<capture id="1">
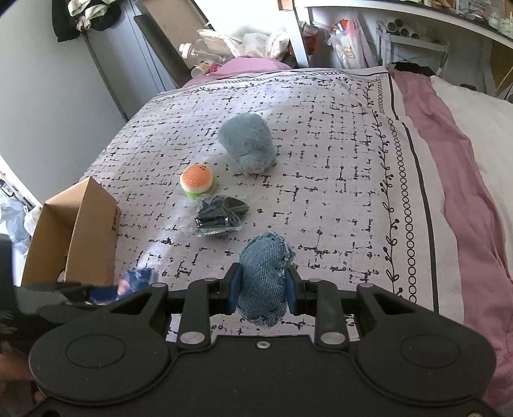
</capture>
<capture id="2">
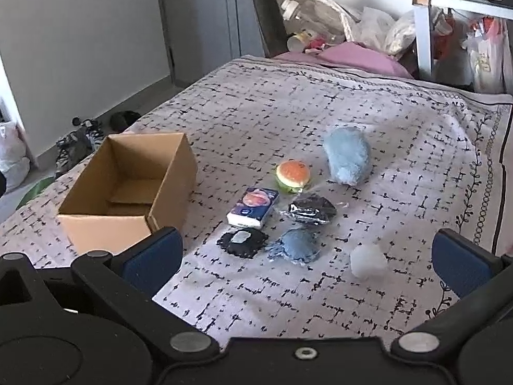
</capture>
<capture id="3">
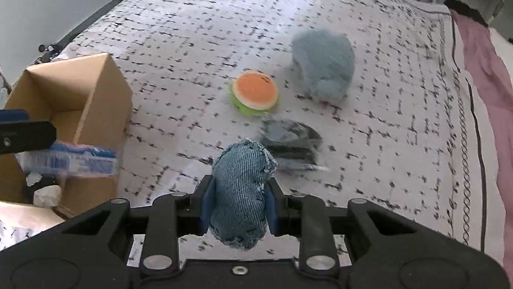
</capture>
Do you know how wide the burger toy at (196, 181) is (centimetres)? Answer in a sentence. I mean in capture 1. The real width of the burger toy at (196, 181) is roughly 4.9 cm.
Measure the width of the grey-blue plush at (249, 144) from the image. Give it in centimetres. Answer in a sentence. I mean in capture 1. The grey-blue plush at (249, 144) is roughly 6.5 cm across.
